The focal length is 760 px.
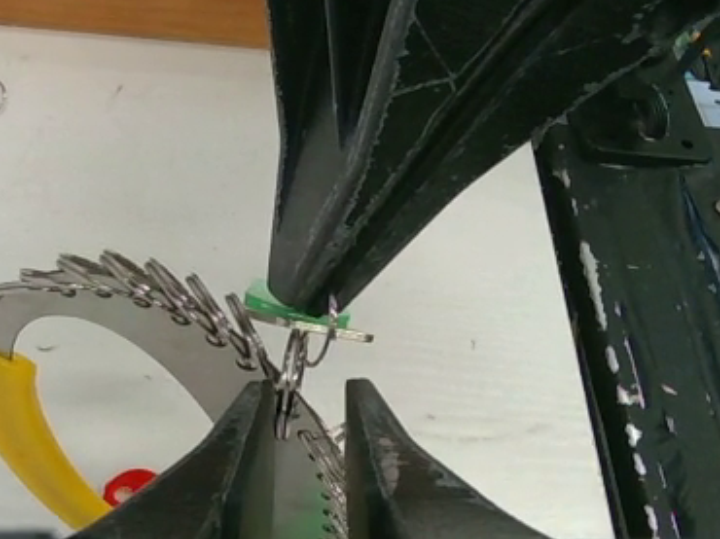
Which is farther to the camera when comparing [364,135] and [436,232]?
[436,232]

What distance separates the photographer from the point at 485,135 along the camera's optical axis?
0.105 m

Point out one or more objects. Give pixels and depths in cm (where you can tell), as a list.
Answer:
- green key (271, 300): 13.6 cm
- keyring (102, 294)

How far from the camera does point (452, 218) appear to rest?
1.144 feet

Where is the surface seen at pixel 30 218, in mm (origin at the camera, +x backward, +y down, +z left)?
(-309, -21, 137)

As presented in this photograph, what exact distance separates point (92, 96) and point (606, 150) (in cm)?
24.9

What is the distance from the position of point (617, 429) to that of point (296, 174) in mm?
216

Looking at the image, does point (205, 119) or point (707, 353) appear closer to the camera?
point (707, 353)

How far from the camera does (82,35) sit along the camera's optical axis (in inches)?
14.99

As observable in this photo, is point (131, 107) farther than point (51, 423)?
Yes

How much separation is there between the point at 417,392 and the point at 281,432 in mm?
150

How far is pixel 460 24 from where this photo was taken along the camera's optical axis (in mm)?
89

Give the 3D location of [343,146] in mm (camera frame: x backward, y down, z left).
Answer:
(-114, -18, 3)

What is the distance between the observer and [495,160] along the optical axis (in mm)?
110

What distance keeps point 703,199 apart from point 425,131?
0.316 m

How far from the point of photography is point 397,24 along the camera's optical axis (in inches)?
3.52

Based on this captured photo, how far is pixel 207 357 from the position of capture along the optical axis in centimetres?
15.2

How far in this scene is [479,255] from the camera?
1.111 feet
